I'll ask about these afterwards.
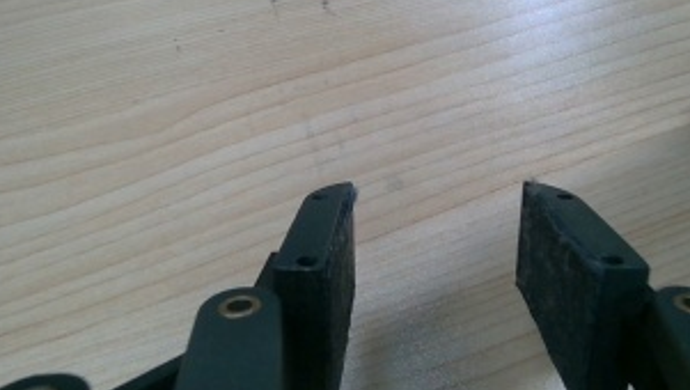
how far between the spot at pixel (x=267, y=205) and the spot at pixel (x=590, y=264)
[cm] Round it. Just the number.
11
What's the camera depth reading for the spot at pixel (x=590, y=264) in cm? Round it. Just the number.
7
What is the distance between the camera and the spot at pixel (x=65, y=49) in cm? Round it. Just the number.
22
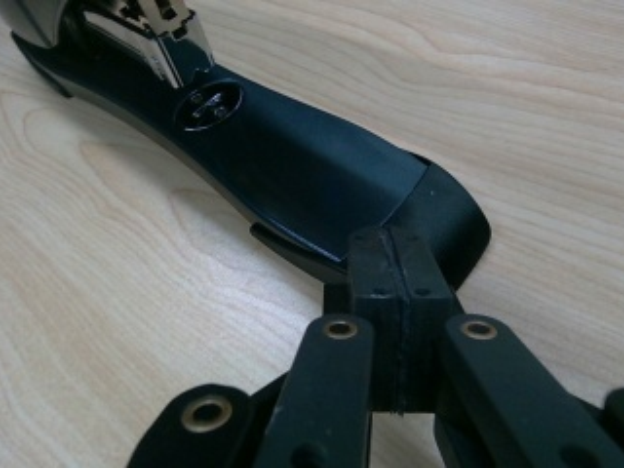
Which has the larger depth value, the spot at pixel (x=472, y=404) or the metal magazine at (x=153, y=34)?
metal magazine at (x=153, y=34)
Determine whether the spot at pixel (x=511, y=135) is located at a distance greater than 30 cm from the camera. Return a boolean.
false
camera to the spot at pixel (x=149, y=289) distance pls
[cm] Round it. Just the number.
14
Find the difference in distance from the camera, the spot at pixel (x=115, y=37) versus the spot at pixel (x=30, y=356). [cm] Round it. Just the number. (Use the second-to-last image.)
8
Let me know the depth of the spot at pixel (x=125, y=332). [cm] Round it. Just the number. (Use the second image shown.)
13
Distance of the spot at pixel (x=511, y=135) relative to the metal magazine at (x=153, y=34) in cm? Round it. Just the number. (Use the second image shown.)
13
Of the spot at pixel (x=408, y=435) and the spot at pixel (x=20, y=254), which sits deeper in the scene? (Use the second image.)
spot at pixel (x=20, y=254)
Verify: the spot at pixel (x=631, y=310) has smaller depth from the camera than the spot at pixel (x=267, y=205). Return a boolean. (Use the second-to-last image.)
true
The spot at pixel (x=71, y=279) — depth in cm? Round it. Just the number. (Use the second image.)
15
